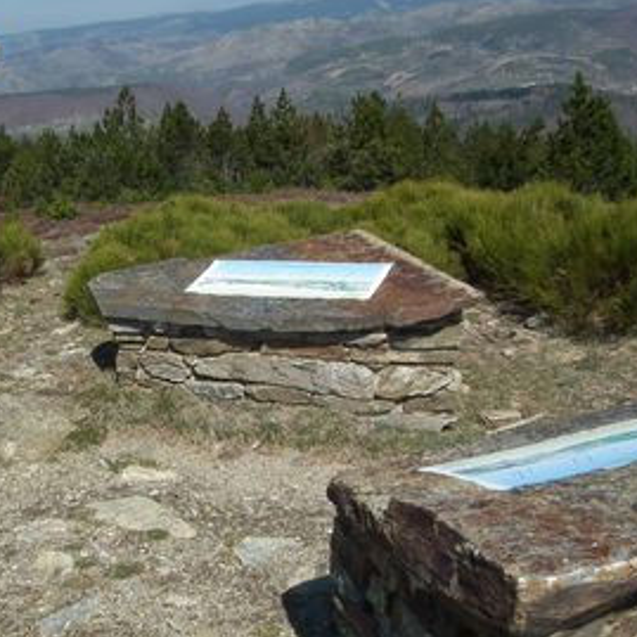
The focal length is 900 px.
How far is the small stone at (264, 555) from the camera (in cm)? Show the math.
Endpoints: (234, 551), (301, 548)
Real size ~ 34.7 cm
Apparent size = sqrt((301 - 234)**2 + (551 - 548)**2) = 67 px
Distance = focal length * real size / apparent size = 900 * 34.7 / 67 = 466.1 cm
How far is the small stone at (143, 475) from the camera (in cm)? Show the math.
Endpoints: (116, 474), (179, 478)
Real size ~ 39.5 cm
Apparent size = sqrt((179 - 116)**2 + (478 - 474)**2) = 63 px
Distance = focal length * real size / apparent size = 900 * 39.5 / 63 = 564.3 cm
